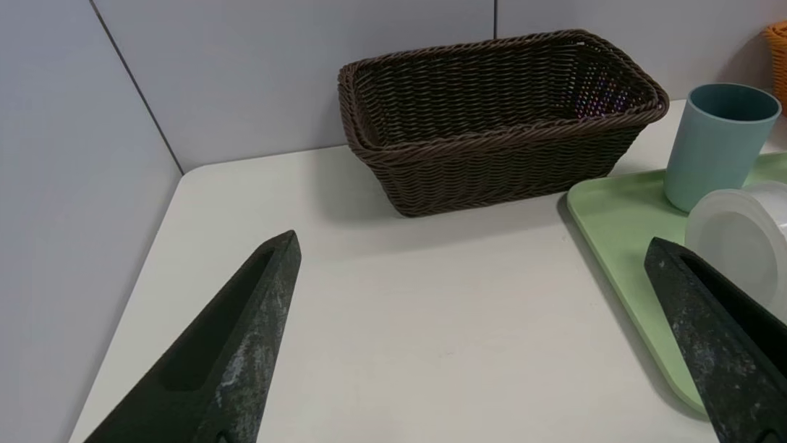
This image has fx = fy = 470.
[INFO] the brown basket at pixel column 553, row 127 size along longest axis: 11.5 inches
